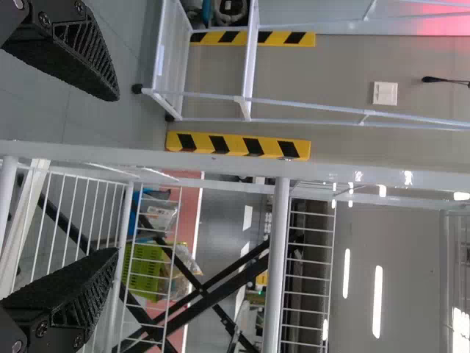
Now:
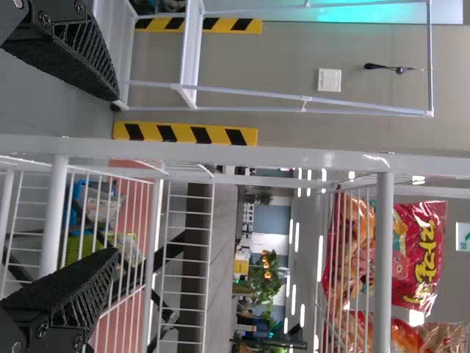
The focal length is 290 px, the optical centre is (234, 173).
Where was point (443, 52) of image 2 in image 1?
out of view
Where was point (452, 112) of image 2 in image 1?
out of view
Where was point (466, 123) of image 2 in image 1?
out of view
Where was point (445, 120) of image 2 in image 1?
out of view
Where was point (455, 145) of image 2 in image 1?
out of view
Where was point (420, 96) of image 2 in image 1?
out of view
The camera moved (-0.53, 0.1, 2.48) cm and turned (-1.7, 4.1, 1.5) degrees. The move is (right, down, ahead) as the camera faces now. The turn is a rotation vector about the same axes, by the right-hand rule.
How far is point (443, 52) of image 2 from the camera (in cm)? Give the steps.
Match in image 1: out of view, so can't triangulate
Estimated depth ≈ 146.1 cm
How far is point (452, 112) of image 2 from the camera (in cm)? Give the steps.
Match in image 1: out of view, so can't triangulate
Estimated depth ≈ 142.8 cm
